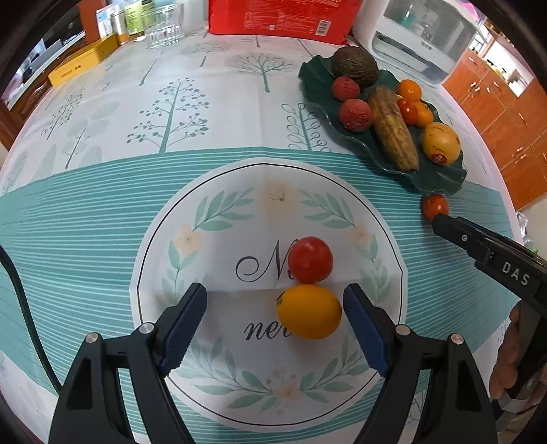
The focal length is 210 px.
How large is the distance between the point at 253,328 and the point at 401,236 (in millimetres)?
139

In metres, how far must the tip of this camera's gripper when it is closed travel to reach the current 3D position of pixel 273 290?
0.004

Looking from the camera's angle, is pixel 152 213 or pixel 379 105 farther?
pixel 379 105

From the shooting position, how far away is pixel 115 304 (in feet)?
0.356

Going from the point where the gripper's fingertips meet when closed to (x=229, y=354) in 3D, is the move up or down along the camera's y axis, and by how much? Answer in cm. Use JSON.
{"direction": "down", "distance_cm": 4.1}

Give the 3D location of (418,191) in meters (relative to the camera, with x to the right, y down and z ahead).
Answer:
(0.151, -0.041, 0.177)

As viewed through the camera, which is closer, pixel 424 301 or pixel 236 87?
pixel 424 301

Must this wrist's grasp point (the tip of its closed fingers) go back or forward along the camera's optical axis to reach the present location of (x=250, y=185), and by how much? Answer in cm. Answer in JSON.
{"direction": "forward", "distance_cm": 2.0}

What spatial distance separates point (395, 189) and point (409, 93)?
0.169 meters

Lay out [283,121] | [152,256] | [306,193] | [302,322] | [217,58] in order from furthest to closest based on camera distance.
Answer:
[217,58] → [283,121] → [306,193] → [152,256] → [302,322]

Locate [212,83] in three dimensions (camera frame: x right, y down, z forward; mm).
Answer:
(-69, -170, 191)

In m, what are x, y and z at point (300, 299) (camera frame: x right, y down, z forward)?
(0.015, 0.036, 0.104)

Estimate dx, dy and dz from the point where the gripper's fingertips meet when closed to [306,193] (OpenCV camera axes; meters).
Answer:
(0.026, -0.063, 0.024)

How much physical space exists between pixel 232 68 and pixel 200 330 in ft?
0.931

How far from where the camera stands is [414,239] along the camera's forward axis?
0.514 feet

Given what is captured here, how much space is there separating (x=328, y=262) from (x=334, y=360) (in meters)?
0.070

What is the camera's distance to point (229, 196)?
0.478ft

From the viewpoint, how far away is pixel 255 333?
0.118 metres

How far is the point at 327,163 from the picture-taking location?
6.62 inches

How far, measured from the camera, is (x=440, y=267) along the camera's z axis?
15.2 cm

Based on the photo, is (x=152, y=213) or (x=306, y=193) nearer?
(x=152, y=213)

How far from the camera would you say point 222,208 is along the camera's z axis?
14.2 cm

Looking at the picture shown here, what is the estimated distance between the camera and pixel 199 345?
0.363 ft

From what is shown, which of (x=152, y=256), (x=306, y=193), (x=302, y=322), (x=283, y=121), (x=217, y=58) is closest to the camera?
(x=302, y=322)

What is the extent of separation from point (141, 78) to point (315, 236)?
0.304m

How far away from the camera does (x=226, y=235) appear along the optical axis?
136 mm

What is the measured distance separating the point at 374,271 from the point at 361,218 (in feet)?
0.140
